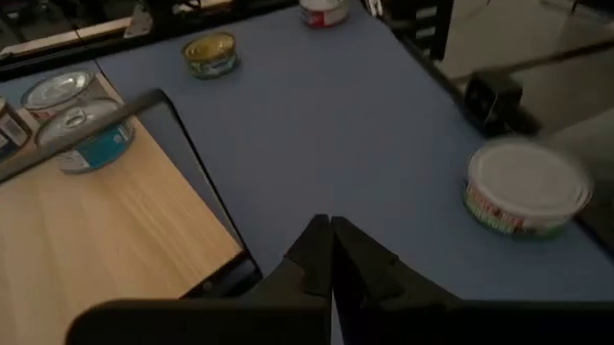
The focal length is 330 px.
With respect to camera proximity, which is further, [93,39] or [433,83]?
[93,39]

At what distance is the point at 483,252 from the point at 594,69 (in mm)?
2050

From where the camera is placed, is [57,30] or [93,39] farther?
[57,30]

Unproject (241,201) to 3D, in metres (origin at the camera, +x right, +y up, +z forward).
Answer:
(-0.068, -0.030, 0.340)

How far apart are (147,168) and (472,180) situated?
0.300 metres

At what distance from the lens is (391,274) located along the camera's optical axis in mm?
67

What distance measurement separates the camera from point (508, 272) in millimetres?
256

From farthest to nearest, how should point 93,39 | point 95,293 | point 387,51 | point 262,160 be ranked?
point 93,39, point 387,51, point 262,160, point 95,293

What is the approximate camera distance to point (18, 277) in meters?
0.261

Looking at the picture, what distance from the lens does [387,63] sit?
1.547 ft

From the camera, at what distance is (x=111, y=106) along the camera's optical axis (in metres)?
0.362

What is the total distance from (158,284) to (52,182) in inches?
7.53

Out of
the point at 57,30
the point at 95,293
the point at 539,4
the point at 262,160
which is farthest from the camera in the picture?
the point at 57,30

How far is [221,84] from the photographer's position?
49.8cm

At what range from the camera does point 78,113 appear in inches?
14.09

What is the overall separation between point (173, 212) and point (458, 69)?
1.955 metres

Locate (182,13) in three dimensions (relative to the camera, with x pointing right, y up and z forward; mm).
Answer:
(-245, 314, 652)

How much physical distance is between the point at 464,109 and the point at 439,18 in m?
0.458

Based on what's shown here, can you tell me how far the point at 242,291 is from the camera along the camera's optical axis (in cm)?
27.3

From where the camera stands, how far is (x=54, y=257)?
0.879ft

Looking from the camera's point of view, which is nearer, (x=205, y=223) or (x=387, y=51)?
(x=205, y=223)

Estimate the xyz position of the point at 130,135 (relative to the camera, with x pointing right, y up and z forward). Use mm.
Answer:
(-190, 40, 353)

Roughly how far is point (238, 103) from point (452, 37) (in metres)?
2.070
